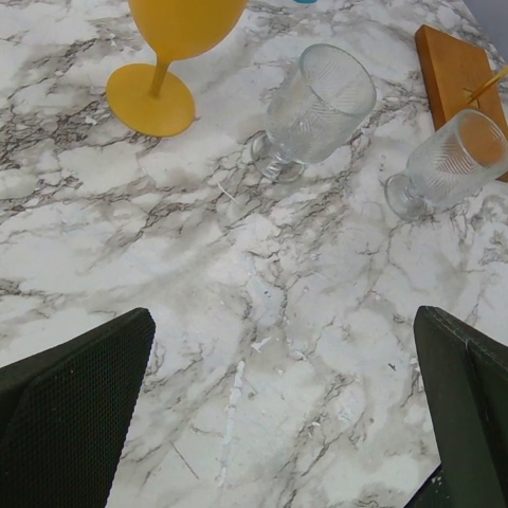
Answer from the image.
Right now, the goblet at [183, 25] is 226 mm from the gripper tips.
The marble at [43, 221] sits 251 mm from the gripper's fingertips.
